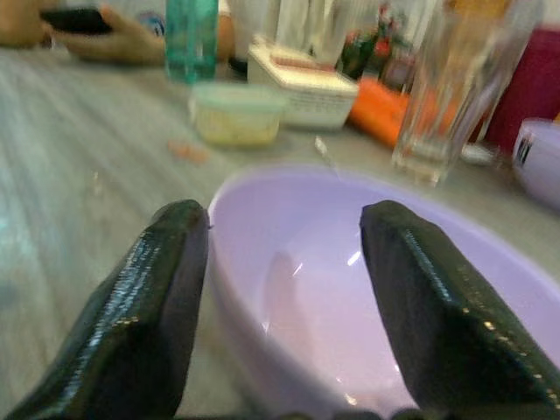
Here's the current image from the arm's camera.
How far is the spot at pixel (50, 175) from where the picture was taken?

234 mm

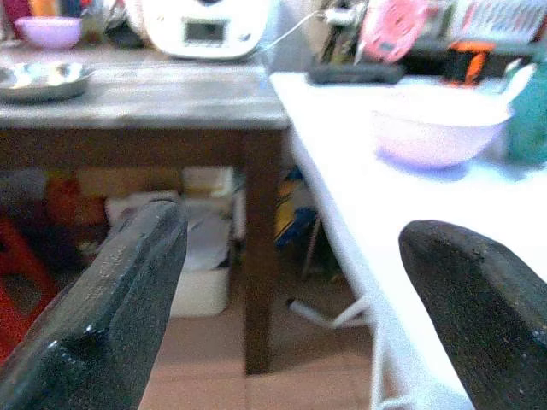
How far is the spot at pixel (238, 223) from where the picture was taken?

1067 mm

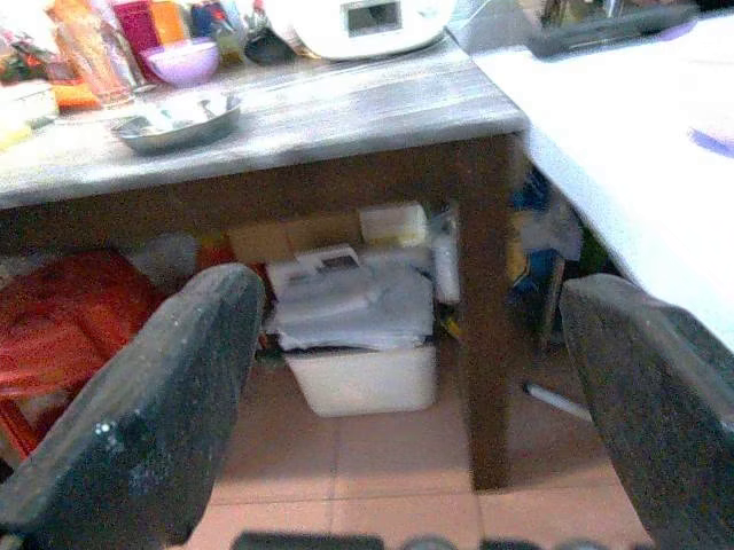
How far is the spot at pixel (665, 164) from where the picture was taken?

311 mm

